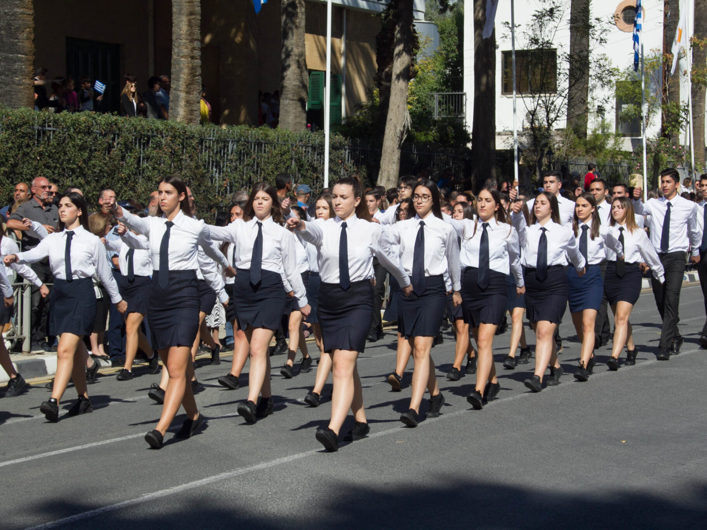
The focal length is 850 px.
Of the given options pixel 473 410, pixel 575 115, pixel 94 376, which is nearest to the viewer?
pixel 473 410

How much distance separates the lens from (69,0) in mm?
20575

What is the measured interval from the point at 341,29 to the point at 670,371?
785 inches

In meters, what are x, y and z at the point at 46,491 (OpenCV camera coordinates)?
(-2.03, 1.50, 5.65)

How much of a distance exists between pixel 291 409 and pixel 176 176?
2.53m

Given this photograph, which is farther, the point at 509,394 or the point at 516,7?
the point at 516,7

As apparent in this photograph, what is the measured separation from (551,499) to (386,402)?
3.10m

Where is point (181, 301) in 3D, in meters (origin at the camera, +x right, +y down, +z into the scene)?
(-1.35, 0.29, 6.72)

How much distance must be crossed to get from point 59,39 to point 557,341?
14778mm

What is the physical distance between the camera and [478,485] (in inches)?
223

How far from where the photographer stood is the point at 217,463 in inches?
244

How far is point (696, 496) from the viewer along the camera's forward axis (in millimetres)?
5443

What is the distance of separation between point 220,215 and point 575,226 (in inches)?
169

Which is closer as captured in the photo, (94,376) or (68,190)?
(68,190)

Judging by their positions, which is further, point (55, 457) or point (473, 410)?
point (473, 410)

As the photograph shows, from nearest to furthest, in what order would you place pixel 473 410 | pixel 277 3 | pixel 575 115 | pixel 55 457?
pixel 55 457, pixel 473 410, pixel 277 3, pixel 575 115

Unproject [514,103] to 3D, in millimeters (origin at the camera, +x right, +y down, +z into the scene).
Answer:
(4475, -4491, 23715)

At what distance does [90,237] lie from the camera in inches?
321

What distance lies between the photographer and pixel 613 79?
3540cm

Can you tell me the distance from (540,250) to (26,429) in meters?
5.16

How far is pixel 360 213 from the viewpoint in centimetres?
695

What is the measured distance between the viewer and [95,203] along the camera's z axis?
49.3 ft

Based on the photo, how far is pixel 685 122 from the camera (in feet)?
103
